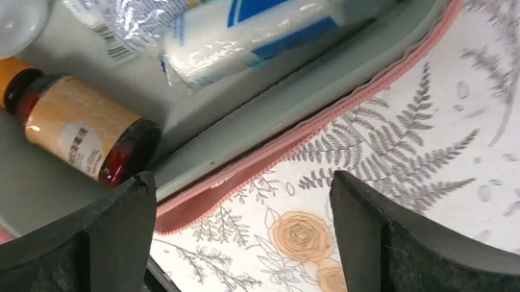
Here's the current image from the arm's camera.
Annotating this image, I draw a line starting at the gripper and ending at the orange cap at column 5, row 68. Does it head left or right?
left
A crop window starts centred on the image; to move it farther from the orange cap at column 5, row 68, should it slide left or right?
right
